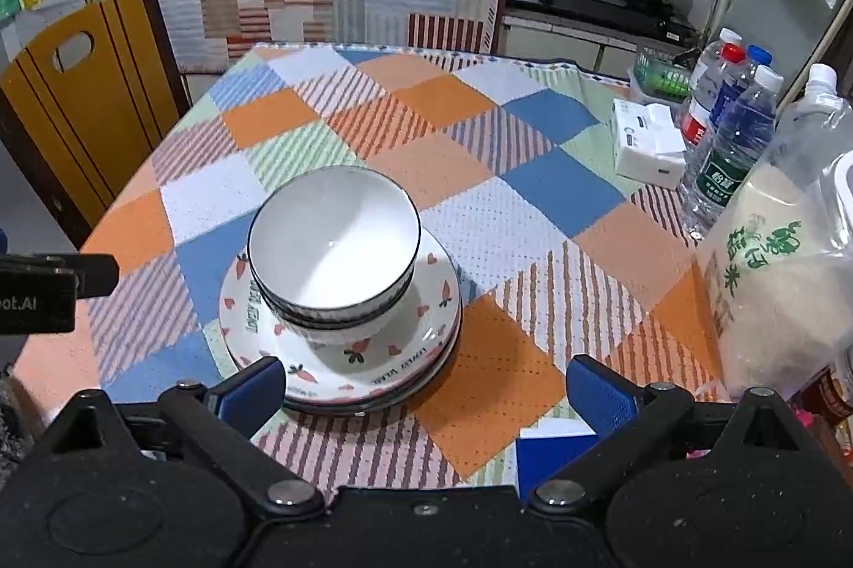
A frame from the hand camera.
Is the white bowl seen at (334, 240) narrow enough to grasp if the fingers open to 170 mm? Yes.
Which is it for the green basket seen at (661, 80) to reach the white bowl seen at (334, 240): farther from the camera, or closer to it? Closer.
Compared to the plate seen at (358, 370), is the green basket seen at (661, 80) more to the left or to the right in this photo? Right.
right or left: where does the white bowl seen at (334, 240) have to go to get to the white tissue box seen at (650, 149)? Right.
